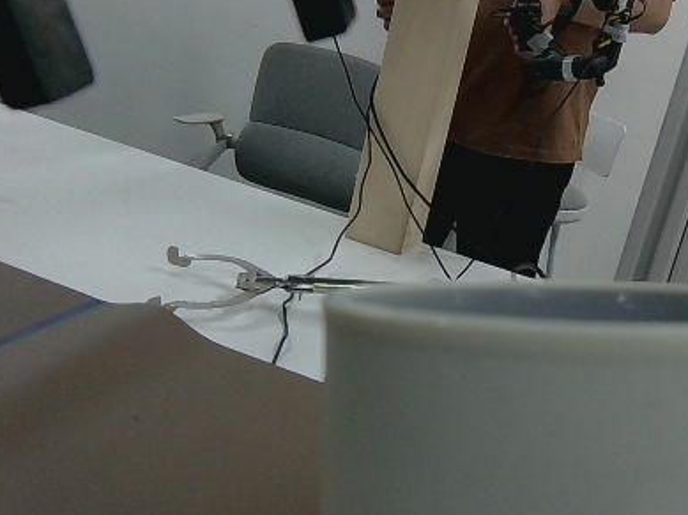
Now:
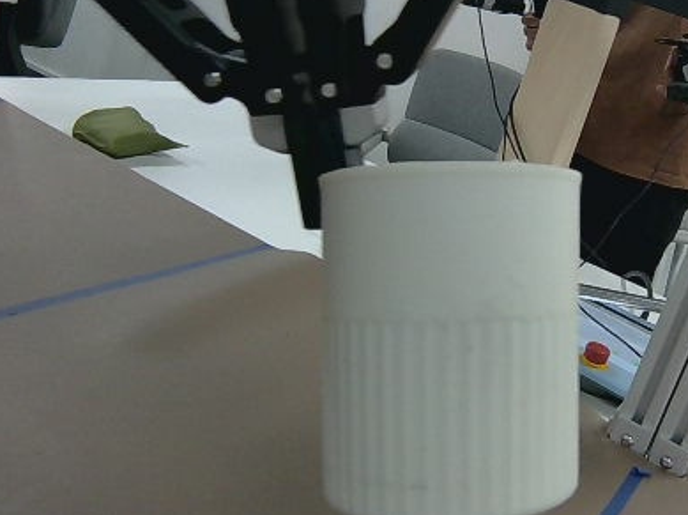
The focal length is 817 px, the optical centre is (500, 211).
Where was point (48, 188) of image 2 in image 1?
out of view
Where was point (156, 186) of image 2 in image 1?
out of view
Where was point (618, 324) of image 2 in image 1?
hidden
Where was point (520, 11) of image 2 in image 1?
out of view
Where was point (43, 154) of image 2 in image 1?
out of view
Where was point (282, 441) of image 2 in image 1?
out of view
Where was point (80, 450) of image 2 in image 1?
out of view
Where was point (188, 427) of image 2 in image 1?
out of view
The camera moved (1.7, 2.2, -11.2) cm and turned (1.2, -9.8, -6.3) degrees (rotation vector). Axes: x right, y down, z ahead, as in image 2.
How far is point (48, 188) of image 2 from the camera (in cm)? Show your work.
In image 1: out of view, so can't triangulate
Estimated depth ≈ 75.0 cm
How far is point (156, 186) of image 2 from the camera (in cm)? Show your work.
In image 1: out of view, so can't triangulate
Estimated depth ≈ 83.4 cm
